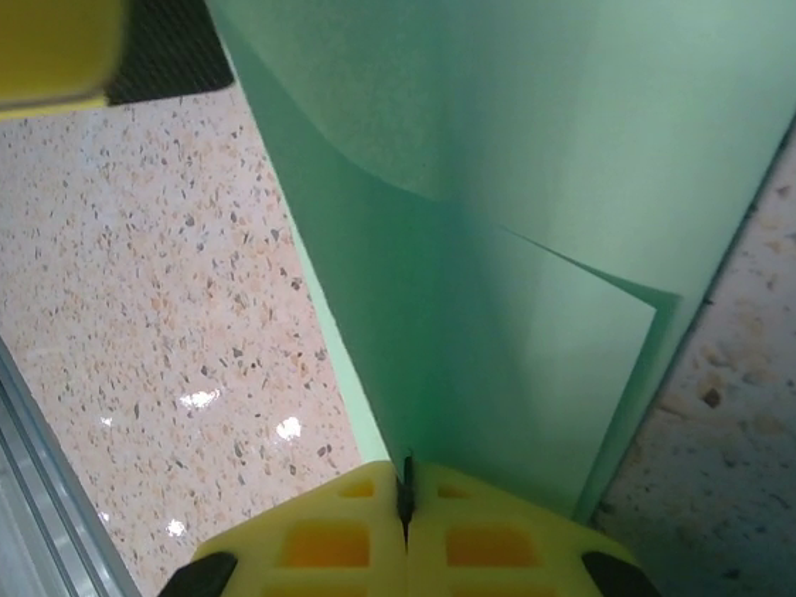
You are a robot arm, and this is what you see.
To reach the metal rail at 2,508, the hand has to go left.
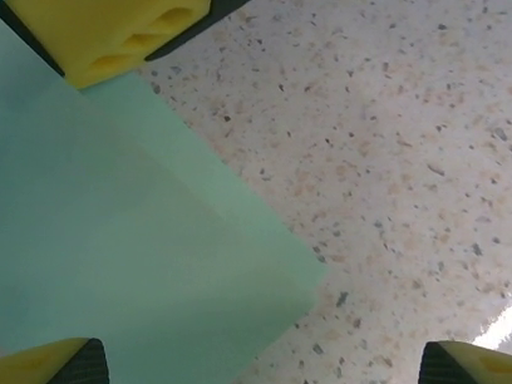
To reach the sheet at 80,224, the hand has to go left.
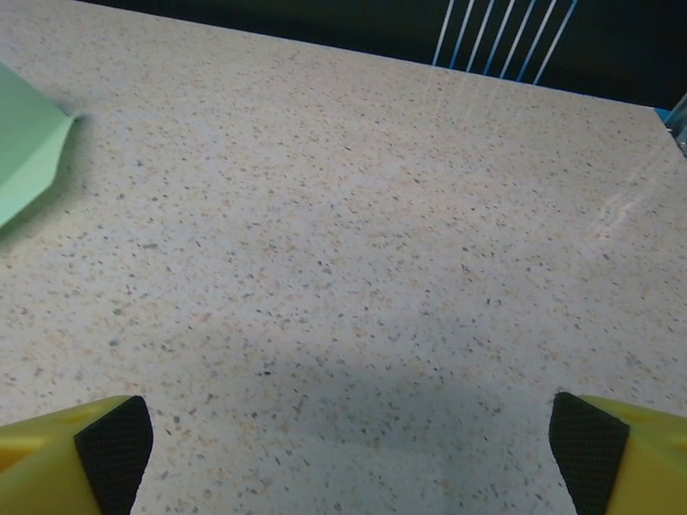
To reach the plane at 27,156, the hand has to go left.
